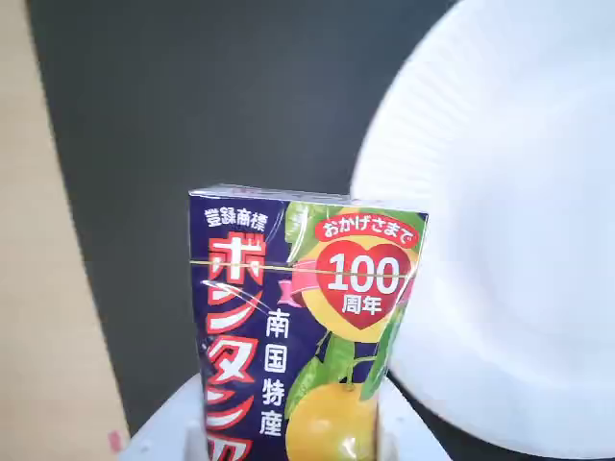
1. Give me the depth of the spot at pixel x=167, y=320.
About 0.155 m.
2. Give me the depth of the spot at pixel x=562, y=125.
About 0.121 m.
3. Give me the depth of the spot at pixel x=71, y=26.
About 0.136 m.
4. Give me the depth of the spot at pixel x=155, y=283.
About 0.152 m.
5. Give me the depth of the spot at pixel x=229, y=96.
About 0.132 m.
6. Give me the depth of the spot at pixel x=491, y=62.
About 0.117 m.
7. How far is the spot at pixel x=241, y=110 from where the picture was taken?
About 0.133 m.
